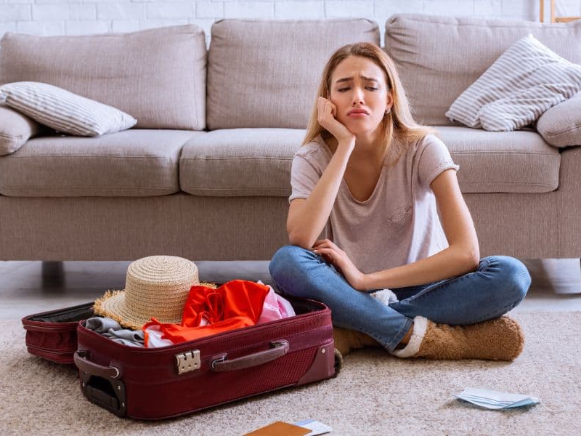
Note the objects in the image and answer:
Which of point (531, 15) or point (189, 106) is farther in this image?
point (531, 15)

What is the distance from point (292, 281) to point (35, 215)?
3.60ft

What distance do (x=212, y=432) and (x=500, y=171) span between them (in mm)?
1323

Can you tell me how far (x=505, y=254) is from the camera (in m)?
2.45

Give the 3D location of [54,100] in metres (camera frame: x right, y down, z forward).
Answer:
(-0.80, -0.40, 2.67)

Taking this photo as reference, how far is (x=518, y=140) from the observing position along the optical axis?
2447 mm

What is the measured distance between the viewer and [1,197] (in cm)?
254

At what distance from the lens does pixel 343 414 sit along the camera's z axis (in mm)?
1567

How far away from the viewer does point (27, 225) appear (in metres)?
2.54

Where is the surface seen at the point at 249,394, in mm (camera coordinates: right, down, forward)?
(-86, 369, 1636)

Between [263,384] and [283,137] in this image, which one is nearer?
[263,384]

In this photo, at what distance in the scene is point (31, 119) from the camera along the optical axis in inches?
105

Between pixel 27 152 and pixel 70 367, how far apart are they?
2.99 feet

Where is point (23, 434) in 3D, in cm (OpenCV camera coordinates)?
(-51, 42, 150)

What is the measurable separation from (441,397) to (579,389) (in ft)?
0.99

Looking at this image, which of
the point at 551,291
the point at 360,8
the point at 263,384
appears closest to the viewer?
the point at 263,384

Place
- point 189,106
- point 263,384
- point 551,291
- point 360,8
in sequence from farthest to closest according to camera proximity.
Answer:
point 360,8 → point 189,106 → point 551,291 → point 263,384

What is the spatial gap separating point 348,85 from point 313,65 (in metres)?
1.11

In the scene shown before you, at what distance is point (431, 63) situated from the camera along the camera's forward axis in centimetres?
298

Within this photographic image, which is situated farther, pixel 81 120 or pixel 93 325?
pixel 81 120

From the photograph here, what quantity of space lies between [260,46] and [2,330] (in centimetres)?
149

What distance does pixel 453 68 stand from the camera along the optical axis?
2965 millimetres

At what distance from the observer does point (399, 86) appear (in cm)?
199
